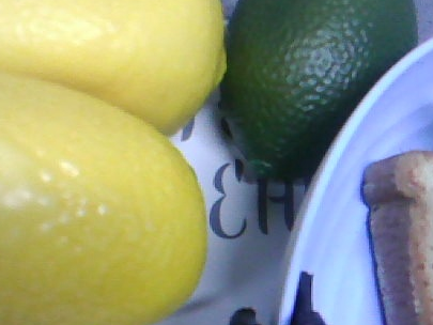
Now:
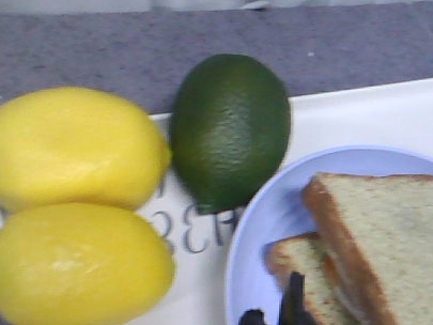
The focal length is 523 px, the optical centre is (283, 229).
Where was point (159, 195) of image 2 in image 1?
[185, 137]
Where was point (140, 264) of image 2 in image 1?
[168, 230]
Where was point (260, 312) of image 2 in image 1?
on the gripper
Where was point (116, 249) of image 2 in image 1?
[128, 187]
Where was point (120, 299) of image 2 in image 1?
[114, 294]
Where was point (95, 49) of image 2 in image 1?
out of view
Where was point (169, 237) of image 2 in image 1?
hidden
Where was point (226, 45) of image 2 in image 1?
out of view
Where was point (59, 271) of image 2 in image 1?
out of view
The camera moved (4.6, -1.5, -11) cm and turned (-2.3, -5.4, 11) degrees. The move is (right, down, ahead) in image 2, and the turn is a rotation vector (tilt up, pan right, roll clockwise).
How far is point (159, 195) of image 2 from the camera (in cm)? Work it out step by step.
Same point in image 1: (185, 137)
Lens distortion: small
With the camera's turn undone = (185, 137) rotated by (2.3, 5.4, -11) degrees = (217, 132)
Parallax in y = 132 - 195 = -63 px
Pixels from centre = 132 - 229 = -97 px
Depth = (focal length * move down - pixels from centre * move ahead) / parallax = (523 * (-1.5) - (-97) * (-11)) / (-63) = (-784.5 - 1067) / (-63) = -1851.5 / (-63) = 29.4 cm
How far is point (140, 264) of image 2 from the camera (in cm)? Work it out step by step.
Same point in image 1: (168, 230)
Lens distortion: small
With the camera's turn undone = (168, 230) rotated by (2.3, 5.4, -11) degrees = (219, 226)
Parallax in x = 219 - 140 = 79 px
Pixels from centre = 219 - 283 = -64 px
Depth = (focal length * move right - pixels from centre * move ahead) / parallax = (523 * 4.6 - (-64) * (-11)) / 79 = (2405.8 - 704) / 79 = 1701.8 / 79 = 21.5 cm
